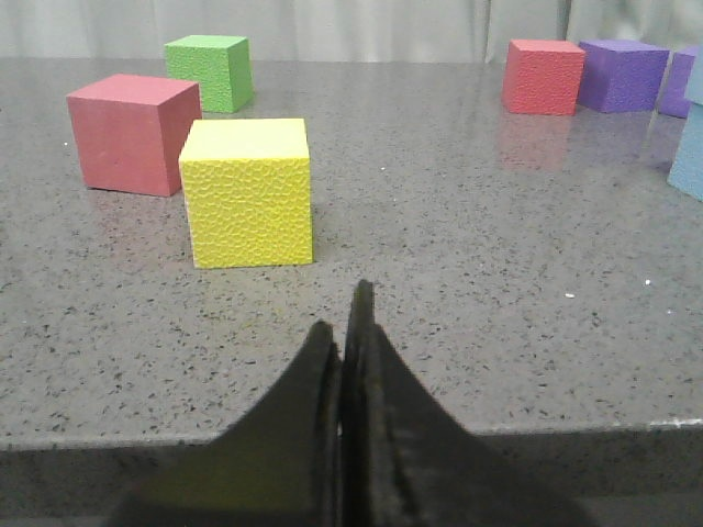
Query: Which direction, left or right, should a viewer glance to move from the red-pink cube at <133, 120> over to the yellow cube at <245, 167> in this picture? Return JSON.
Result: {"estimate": "right"}
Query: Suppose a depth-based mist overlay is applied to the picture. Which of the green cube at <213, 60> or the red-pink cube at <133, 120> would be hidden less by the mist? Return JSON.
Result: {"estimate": "the red-pink cube"}
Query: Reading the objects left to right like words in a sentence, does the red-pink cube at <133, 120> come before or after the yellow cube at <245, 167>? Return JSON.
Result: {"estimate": "before"}
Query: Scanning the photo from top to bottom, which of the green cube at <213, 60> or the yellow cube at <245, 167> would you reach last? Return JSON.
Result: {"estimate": "the yellow cube"}
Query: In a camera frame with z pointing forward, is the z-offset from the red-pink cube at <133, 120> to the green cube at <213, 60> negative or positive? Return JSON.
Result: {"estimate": "positive"}
